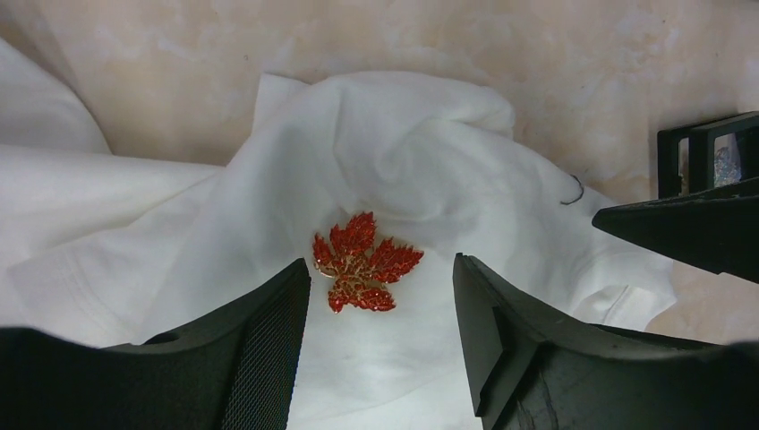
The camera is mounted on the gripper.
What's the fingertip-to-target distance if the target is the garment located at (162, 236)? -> 89 mm.
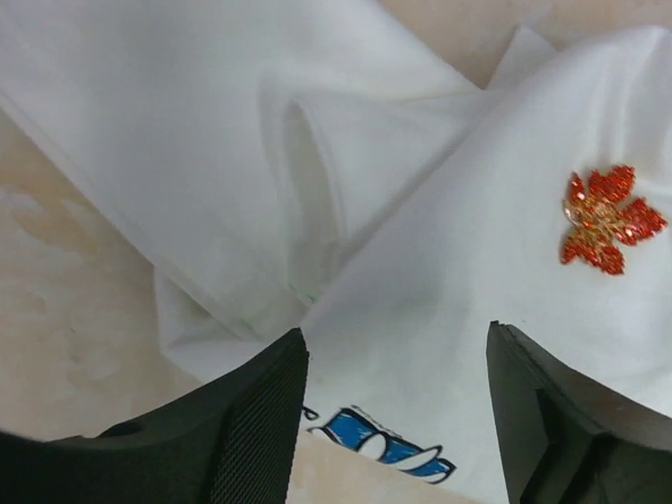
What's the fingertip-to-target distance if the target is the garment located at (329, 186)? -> 62 mm.
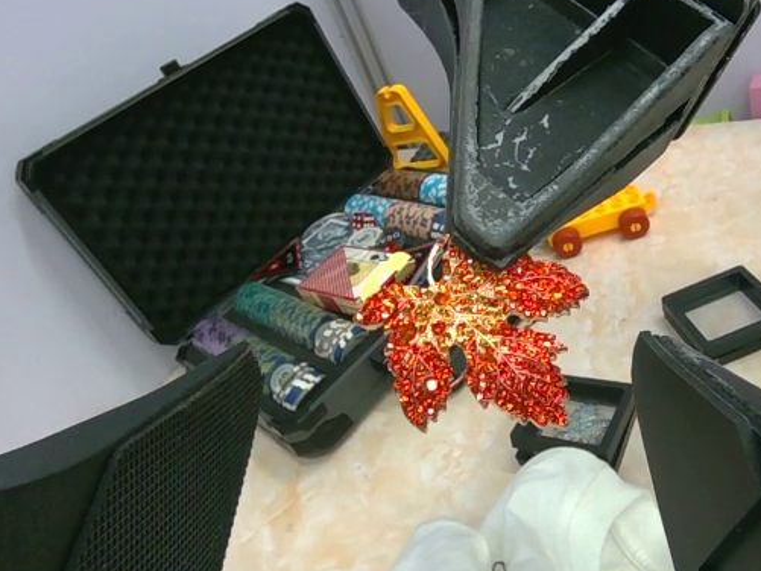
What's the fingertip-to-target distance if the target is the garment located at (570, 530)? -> 225 mm.
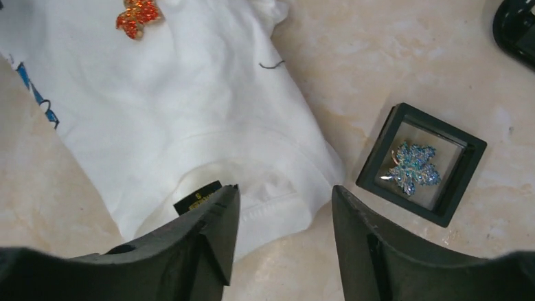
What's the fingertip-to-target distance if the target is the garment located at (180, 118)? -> 122 mm.
